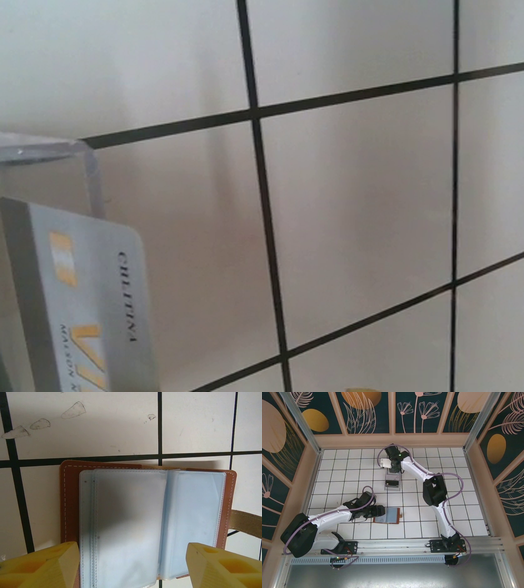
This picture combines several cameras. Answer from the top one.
<question>Compared with the spot at 138,58, is the spot at 459,206 farther from the camera? Yes or no?</question>
<answer>Yes</answer>
<question>Depth ordering question: the spot at 148,32 in front of the spot at 480,232 relative to the camera? Yes or no?</question>
<answer>Yes</answer>
<question>Looking at this photo, what's the depth of the spot at 314,237? Write numbers in words.</question>
<answer>Twenty centimetres</answer>
<question>How much distance separates the camera from the spot at 328,320? Write numbers in words.</question>
<answer>Twenty-one centimetres</answer>
<question>Estimate depth: the spot at 288,348. Write numbers in words.</question>
<answer>Twenty centimetres</answer>
